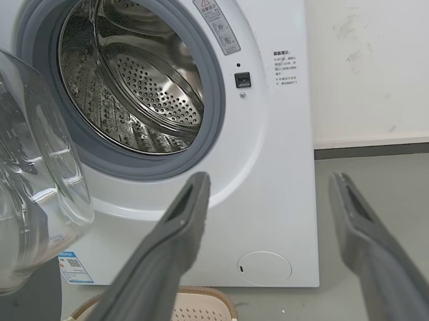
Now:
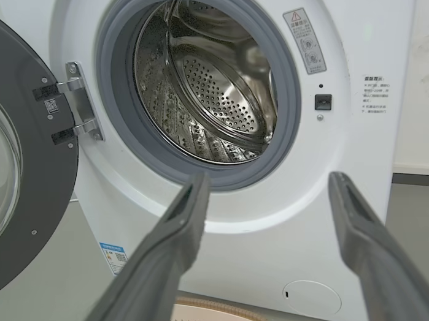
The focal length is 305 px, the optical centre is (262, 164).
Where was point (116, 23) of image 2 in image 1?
[33, 23]
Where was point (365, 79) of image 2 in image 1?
[274, 54]
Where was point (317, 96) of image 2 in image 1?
[237, 75]
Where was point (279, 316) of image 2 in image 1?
[236, 291]
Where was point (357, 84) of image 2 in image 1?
[268, 60]
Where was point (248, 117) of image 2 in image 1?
[190, 110]
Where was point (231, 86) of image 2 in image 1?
[169, 81]
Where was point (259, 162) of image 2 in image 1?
[194, 145]
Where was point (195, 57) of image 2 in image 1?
[127, 55]
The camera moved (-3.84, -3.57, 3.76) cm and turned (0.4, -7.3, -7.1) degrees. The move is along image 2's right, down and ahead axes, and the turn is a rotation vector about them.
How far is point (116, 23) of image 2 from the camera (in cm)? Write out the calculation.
Match in image 1: (33, 23)
Lens distortion: too large to triangulate
Depth ≈ 44.4 cm
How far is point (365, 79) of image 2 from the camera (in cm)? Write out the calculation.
Match in image 1: (274, 54)
Lens distortion: small
Without the rotation = (274, 54) rotated by (-0.4, 7.3, 7.1) degrees = (327, 59)
Disparity in x = 327 - 365 = -38 px
Pixels from centre = 327 - 262 = 65 px
Depth = (focal length * move right - pixels from centre * move ahead) / disparity = (305 * (-3.84) - 65 * 3.76) / (-38) = (-1171.2 - 244.4) / (-38) = -1415.6 / (-38) = 37.3 cm
